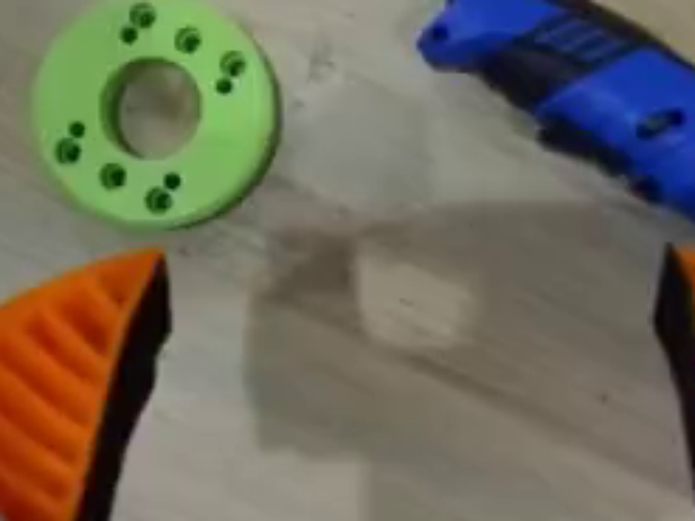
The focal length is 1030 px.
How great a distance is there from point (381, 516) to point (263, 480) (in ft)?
0.146

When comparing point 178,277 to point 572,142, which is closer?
point 572,142

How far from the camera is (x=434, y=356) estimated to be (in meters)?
0.372

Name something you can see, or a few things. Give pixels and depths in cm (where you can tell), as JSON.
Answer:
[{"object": "screwdriver", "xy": [687, 145], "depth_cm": 30.0}, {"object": "ring", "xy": [156, 111]}]

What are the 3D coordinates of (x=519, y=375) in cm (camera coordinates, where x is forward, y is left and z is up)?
(37.0, -6.2, -4.1)

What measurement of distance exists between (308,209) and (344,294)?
0.033m

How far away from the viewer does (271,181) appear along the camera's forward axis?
14.76 inches

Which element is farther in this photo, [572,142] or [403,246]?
[403,246]

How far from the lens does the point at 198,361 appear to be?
0.379 m

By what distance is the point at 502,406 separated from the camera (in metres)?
0.370

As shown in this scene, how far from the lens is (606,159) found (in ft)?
1.043

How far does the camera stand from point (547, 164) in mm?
367

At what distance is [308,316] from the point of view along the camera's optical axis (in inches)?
14.79

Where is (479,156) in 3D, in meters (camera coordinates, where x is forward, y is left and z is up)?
(0.369, -0.048, 0.038)

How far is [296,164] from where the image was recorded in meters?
0.375

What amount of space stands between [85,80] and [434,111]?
0.407ft

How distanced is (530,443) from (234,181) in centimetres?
14.0
